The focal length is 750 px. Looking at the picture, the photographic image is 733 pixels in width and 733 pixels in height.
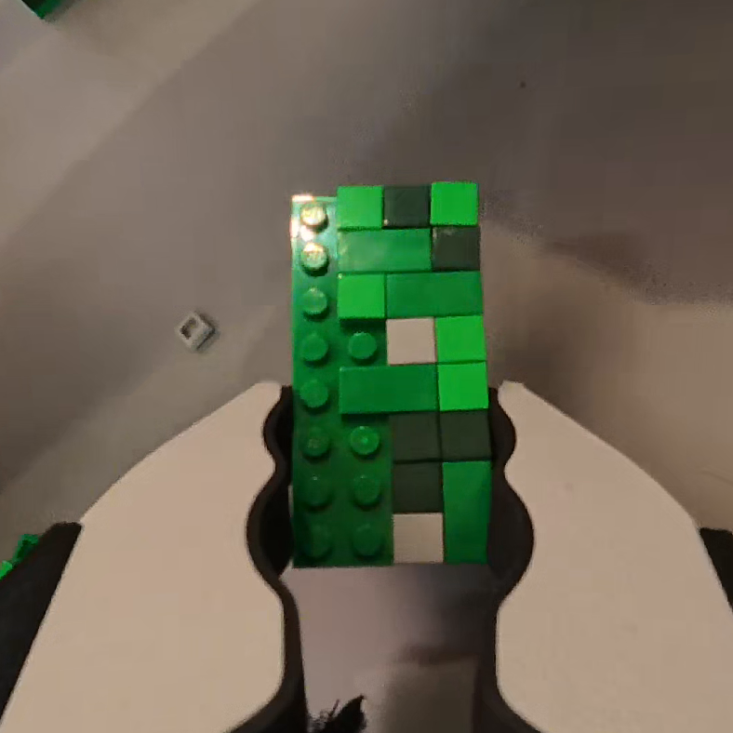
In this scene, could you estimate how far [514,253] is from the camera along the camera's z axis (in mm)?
168

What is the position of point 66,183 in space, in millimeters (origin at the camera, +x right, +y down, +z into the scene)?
(-96, -55, 252)

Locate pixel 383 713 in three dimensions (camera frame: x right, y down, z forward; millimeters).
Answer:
(4, 69, 140)

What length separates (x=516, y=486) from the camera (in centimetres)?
9.9

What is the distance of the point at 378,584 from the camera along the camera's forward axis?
0.15 meters

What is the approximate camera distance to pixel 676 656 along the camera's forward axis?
73mm

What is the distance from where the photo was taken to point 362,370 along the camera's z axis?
0.403 ft

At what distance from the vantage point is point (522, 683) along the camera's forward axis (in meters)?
0.07

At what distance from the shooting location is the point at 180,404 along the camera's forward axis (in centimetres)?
19.4

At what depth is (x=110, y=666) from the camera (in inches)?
2.86

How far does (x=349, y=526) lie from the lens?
11.7cm

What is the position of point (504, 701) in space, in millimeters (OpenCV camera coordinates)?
(13, 33, 68)
